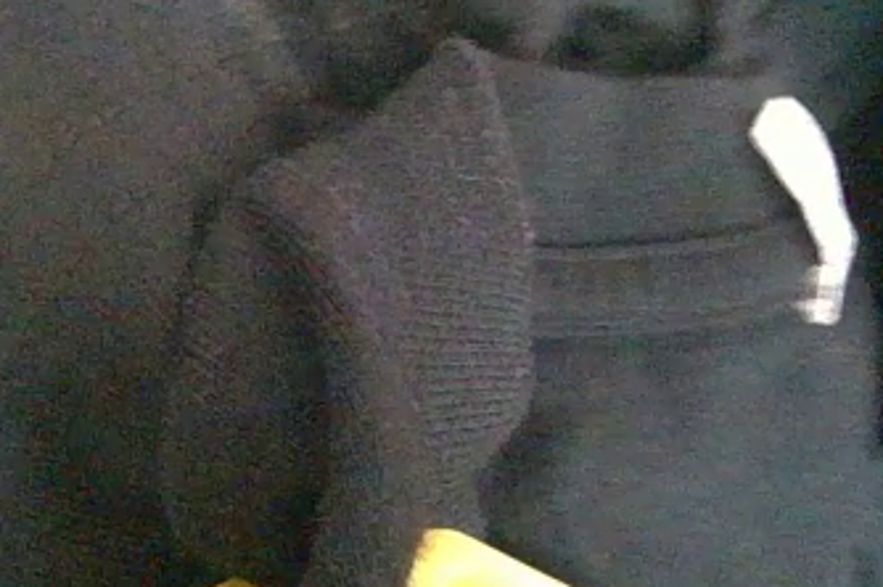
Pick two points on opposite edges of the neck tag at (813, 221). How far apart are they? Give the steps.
True size: about 3.2 cm
Endpoints: (778, 99), (840, 313)
Apparent size = sqrt((840 - 778)^2 + (313 - 99)^2) = 223 px
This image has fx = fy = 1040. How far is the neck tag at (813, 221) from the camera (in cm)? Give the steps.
Depth = focal length * true size / apparent size = 1040 * 3.2 / 223 = 14.9 cm
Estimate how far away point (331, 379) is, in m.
0.082
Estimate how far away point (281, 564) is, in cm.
8.3
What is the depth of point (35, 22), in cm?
10.2
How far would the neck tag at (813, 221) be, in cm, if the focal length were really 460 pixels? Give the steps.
Depth = focal length * true size / apparent size = 460 * 3.2 / 223 = 6.6 cm
